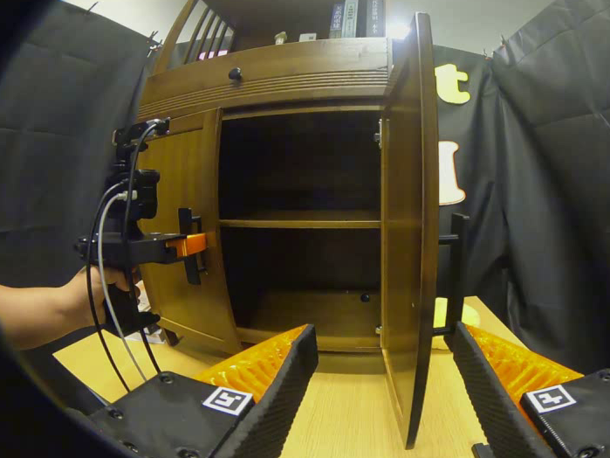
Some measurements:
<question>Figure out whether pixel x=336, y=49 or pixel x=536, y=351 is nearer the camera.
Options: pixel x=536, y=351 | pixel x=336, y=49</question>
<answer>pixel x=336, y=49</answer>
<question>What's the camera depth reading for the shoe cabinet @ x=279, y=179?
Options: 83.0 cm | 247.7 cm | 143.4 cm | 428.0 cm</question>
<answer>83.0 cm</answer>
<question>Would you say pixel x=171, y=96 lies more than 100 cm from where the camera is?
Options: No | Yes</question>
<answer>No</answer>
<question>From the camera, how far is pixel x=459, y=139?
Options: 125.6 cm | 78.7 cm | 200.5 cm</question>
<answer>125.6 cm</answer>
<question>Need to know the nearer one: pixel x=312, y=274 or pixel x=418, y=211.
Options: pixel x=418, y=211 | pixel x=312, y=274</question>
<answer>pixel x=418, y=211</answer>
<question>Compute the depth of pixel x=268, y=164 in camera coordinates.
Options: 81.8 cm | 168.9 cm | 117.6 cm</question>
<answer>81.8 cm</answer>
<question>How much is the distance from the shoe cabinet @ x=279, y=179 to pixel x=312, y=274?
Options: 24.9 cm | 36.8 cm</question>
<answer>36.8 cm</answer>
